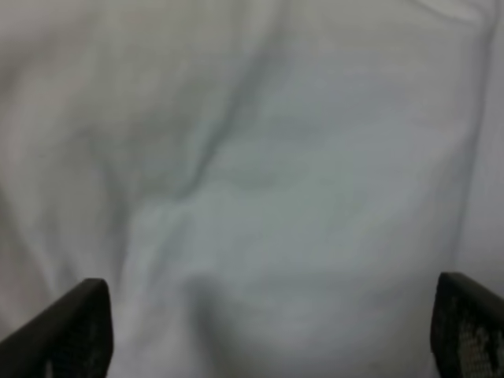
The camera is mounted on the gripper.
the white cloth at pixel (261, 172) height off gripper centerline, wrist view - Up: 11mm.
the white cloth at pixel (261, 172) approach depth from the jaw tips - 72mm.
